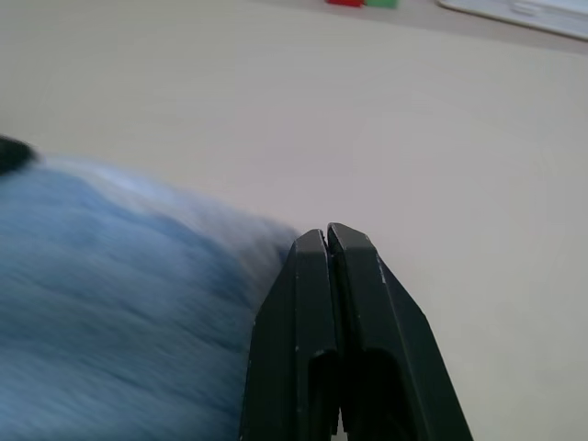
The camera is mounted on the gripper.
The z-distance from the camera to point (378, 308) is 6 centimeters.
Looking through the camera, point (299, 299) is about 6 centimeters away.
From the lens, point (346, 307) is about 6 centimeters away.
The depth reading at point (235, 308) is 8 centimeters.
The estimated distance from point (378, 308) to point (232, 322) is 3 centimeters.
